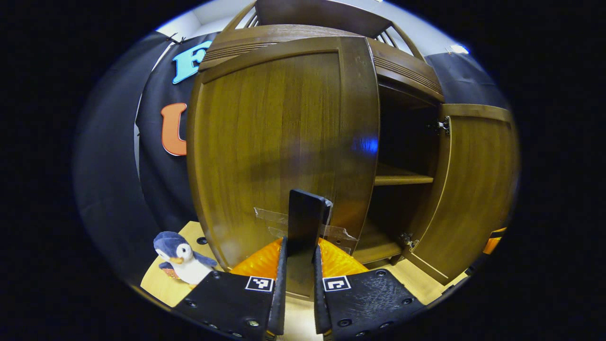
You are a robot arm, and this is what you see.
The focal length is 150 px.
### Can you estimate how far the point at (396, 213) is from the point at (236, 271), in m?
~0.518 m

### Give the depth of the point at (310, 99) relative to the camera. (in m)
~0.143 m

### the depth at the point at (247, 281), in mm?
~60 mm

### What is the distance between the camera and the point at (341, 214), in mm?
~155 mm

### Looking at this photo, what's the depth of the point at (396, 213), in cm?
~42.9 cm

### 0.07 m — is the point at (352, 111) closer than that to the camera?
No

